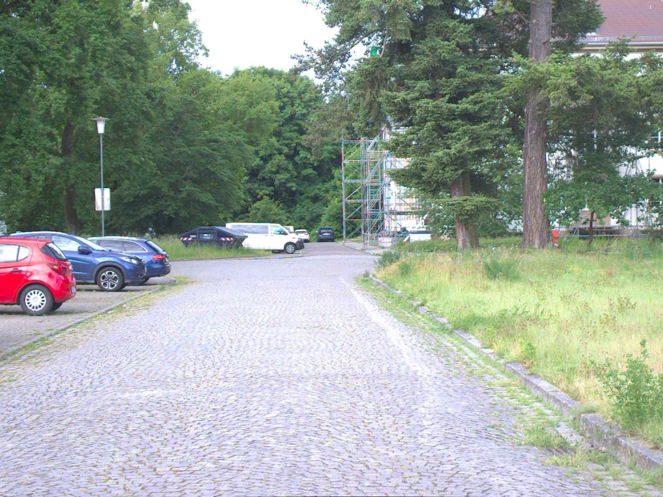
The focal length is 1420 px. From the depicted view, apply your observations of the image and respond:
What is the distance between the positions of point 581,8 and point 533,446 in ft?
136

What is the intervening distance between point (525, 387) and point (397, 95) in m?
35.2

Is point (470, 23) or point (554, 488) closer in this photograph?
point (554, 488)

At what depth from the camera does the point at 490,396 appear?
13.5m

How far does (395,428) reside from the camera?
1109 cm

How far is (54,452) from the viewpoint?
33.7 feet

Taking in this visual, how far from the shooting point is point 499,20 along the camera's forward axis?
52075mm

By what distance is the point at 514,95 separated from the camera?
160ft

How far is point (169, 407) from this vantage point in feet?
40.6

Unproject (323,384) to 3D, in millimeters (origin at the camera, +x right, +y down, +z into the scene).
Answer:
(-76, 1350, 14204)

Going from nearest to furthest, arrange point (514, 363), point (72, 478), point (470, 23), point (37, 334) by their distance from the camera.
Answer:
point (72, 478)
point (514, 363)
point (37, 334)
point (470, 23)

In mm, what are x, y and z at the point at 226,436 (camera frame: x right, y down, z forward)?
(-782, 1393, 10594)

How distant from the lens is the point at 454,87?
49.2 metres

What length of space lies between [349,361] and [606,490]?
7.84 metres

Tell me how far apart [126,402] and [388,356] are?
15.6ft

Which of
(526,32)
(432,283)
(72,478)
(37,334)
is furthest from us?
(526,32)

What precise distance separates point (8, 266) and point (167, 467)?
61.1 feet

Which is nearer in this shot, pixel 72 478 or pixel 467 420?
pixel 72 478

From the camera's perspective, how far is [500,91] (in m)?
49.3

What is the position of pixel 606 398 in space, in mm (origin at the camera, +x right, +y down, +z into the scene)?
(2250, 1221, 11598)

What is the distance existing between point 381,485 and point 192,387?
568 cm

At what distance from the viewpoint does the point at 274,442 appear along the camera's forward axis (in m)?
10.3

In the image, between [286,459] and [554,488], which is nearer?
[554,488]
